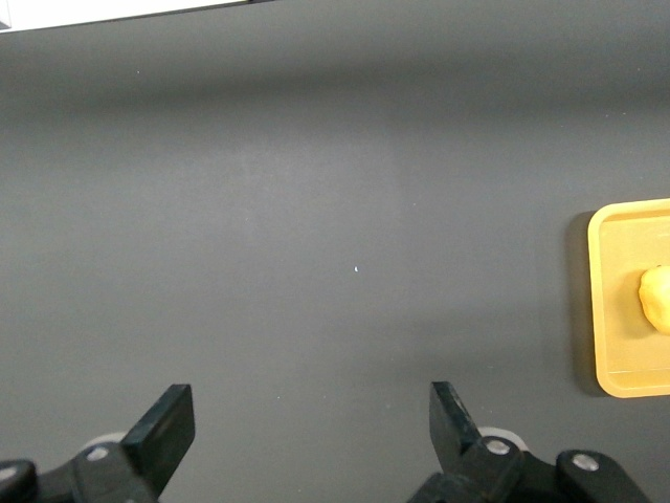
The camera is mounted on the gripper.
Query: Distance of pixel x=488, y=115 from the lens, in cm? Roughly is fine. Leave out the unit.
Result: 56
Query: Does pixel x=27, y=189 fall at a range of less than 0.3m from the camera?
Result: no
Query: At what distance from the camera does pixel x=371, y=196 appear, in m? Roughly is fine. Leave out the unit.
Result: 0.57
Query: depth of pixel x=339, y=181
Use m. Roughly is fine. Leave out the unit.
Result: 0.57
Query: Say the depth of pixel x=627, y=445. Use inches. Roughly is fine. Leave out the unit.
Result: 23
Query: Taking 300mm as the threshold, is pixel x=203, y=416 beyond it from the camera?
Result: yes
